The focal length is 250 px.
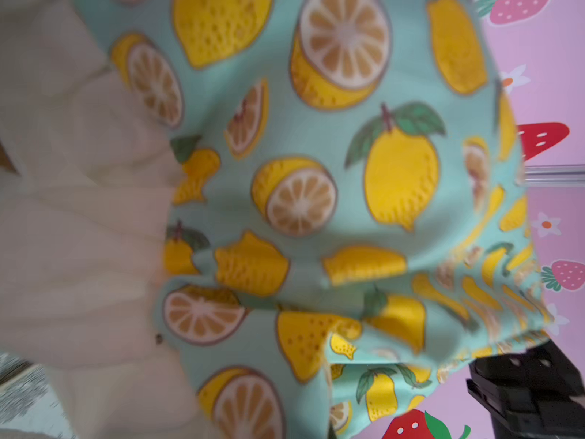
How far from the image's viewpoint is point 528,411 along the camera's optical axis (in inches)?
6.49

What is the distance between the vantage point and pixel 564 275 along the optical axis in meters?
0.54

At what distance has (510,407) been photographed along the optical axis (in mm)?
170

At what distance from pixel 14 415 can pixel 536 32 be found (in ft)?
2.46

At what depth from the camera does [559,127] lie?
1.624ft

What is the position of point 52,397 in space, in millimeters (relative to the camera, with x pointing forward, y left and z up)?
(234, 227, -158)

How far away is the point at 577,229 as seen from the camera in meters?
0.56

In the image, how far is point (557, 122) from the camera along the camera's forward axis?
19.18 inches

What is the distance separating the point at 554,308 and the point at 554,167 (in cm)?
32.3

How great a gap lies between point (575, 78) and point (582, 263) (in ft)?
1.29

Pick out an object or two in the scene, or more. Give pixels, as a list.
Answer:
- lemon fabric (337, 212)

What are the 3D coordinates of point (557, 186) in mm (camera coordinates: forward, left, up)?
(607, -679, 78)

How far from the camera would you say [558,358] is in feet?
0.56

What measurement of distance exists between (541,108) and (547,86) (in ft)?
0.17

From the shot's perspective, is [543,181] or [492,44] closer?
[492,44]

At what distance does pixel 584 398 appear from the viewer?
0.17m
